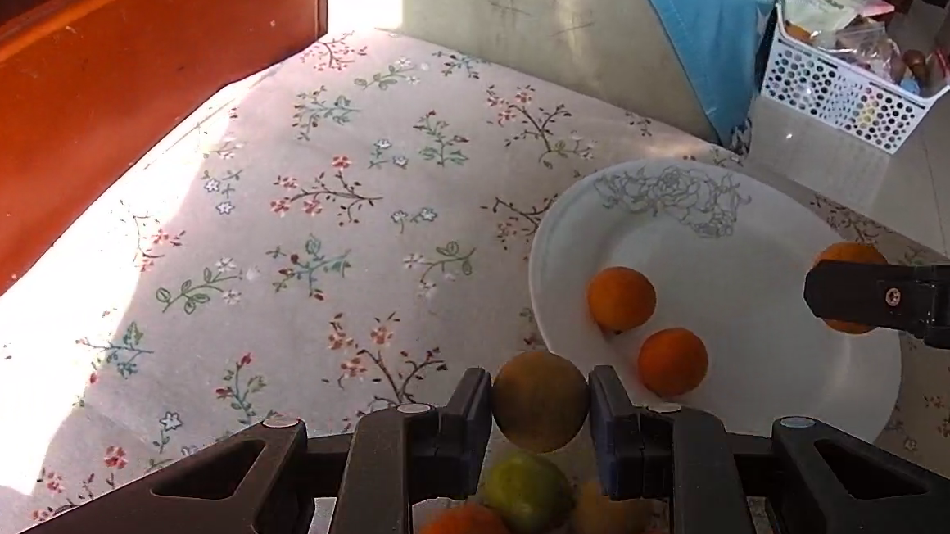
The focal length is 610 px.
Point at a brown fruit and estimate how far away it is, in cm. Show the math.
Position in the image: (541, 391)
Opposite edges: (540, 350), (540, 453)
Size in the image = 453 − 350 = 103 px
Real size ≈ 2.5 cm
Depth = focal length × real size ÷ size in the image = 610 × 2.5 ÷ 103 = 14.8 cm
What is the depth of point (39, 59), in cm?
21.3
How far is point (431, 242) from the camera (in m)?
0.307
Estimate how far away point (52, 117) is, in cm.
23.4
